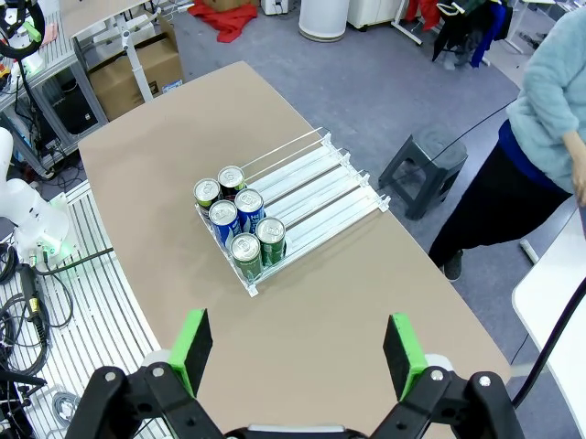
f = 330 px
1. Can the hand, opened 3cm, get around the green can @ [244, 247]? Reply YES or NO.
NO
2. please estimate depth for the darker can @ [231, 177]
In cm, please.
From the lens, the darker can @ [231, 177] is about 63.6cm away.
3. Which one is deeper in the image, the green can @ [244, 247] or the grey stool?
Of the grey stool and the green can @ [244, 247], the more remote from the camera is the grey stool.
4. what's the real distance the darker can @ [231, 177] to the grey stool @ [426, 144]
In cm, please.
The vector from the darker can @ [231, 177] to the grey stool @ [426, 144] has a length of 118.4cm.
